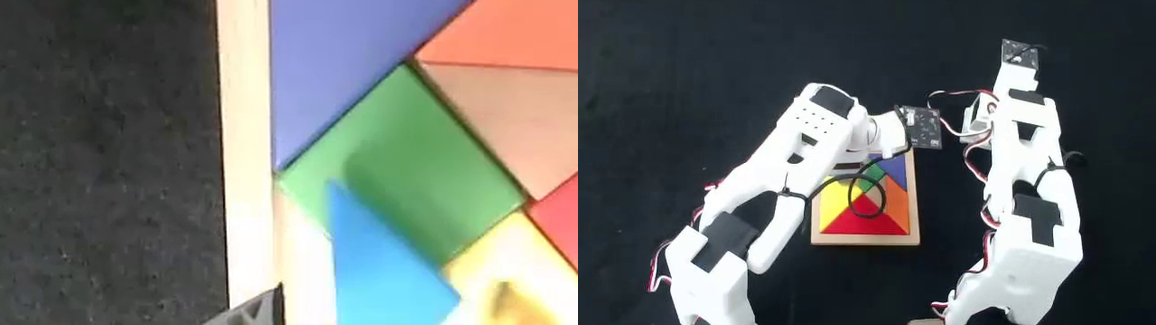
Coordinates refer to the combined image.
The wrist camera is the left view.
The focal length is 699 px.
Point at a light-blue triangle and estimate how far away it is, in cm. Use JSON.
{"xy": [382, 291], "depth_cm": 12.5}
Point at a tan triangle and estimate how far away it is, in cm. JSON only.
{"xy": [552, 114], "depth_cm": 12.8}
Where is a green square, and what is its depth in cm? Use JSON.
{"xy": [405, 168], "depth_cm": 13.6}
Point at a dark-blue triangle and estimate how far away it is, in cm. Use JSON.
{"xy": [367, 16], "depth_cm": 12.8}
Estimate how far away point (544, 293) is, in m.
0.138
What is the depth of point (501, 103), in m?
0.129
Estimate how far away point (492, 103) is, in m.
0.129
